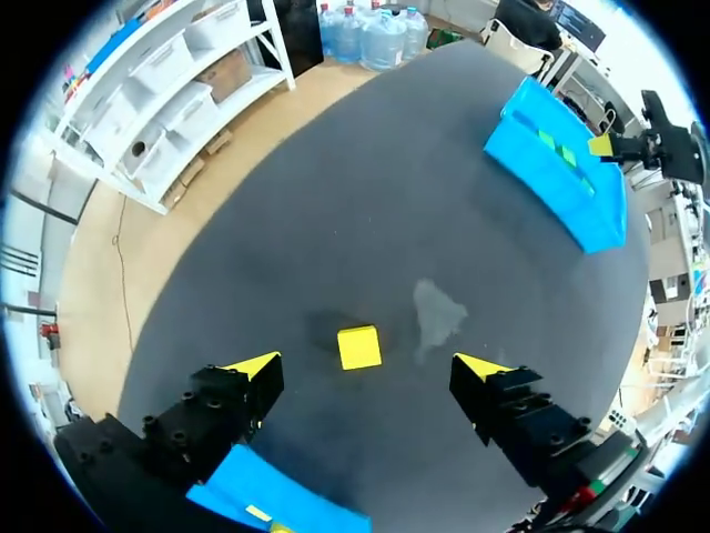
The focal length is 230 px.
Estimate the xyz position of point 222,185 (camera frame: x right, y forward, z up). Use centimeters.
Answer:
(-76.1, 101.2, 45.4)

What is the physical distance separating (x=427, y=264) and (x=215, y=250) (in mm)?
223

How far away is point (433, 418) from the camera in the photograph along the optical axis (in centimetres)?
19.4

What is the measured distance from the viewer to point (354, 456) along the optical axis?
18.5 cm

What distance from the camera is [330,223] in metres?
0.223

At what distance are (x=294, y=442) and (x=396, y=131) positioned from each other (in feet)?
1.204

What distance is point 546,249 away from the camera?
0.740ft

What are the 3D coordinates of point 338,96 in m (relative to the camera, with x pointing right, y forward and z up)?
(-0.164, 1.127, 1.071)

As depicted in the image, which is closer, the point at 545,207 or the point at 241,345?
the point at 241,345

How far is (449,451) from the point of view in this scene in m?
0.187

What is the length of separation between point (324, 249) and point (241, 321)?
0.111 m

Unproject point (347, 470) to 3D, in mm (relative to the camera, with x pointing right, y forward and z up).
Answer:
(-19, 182, -211)

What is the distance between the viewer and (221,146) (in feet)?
3.433

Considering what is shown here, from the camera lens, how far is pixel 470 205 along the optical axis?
23.1cm

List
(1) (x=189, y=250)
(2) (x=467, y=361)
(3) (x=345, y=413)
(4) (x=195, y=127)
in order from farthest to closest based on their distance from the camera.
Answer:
(4) (x=195, y=127)
(1) (x=189, y=250)
(3) (x=345, y=413)
(2) (x=467, y=361)

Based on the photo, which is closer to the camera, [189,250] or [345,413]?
[345,413]

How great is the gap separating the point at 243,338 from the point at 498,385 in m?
0.218

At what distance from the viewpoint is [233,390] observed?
0.213 feet

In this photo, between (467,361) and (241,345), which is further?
(241,345)

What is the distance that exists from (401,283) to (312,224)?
10.3 centimetres

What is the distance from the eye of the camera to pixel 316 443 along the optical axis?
0.187 m

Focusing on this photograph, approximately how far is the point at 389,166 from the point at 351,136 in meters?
0.062

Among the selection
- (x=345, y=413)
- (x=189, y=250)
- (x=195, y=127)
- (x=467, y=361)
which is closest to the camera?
(x=467, y=361)
